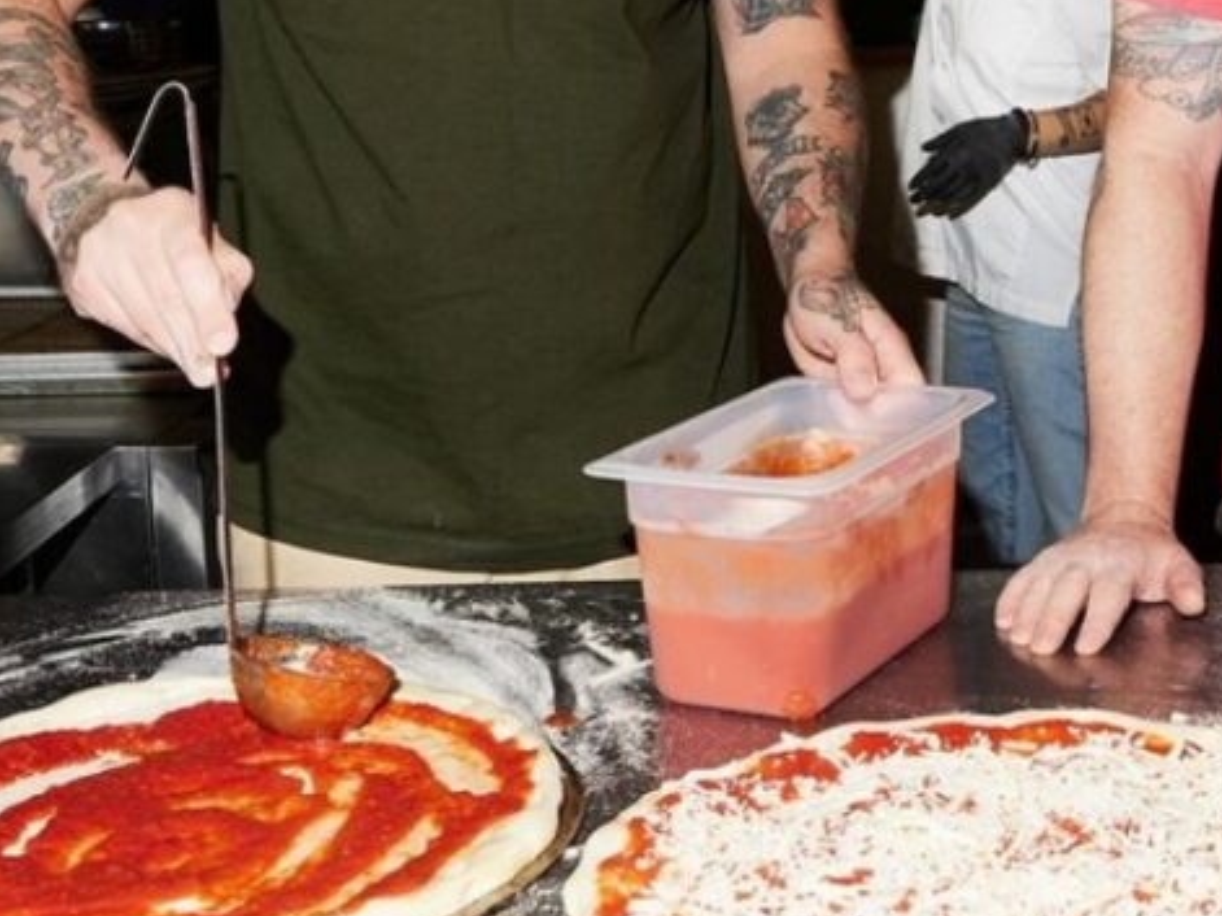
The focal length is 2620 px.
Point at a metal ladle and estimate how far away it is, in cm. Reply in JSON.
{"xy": [265, 657], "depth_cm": 129.4}
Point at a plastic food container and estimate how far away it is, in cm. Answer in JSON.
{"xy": [792, 538], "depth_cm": 126.1}
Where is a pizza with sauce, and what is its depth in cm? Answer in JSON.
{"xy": [162, 855], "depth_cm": 118.1}
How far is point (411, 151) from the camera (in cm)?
158.8
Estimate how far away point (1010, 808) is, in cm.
119.6
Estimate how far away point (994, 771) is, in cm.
122.6
